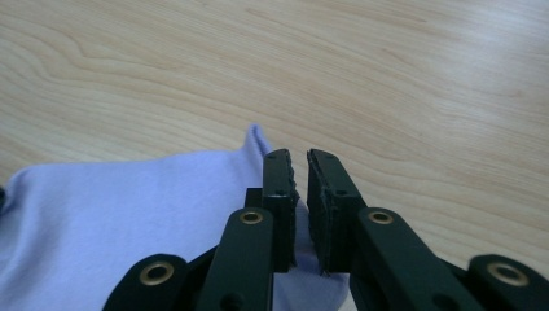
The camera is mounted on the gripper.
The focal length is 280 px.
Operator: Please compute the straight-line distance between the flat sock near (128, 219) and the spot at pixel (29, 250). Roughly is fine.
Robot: Approx. 4 centimetres.
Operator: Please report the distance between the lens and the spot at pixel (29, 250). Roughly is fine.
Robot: Approx. 12 centimetres.
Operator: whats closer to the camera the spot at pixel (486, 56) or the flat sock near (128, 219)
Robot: The flat sock near (128, 219).
